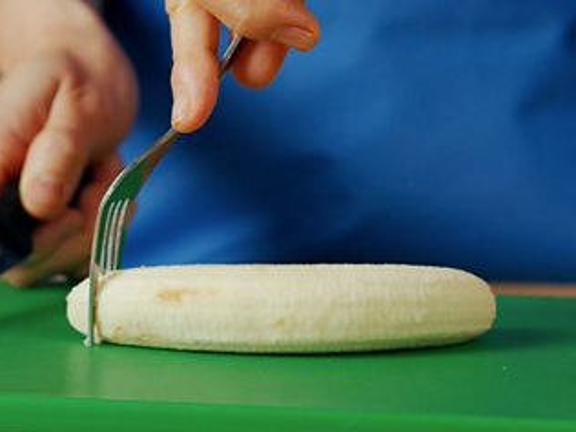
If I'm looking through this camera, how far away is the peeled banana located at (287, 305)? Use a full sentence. The depth of the peeled banana located at (287, 305) is 79.3 cm.
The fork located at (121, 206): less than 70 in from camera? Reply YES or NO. YES
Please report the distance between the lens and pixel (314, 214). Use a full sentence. In this image, the depth of pixel (314, 214) is roughly 107.0 cm.
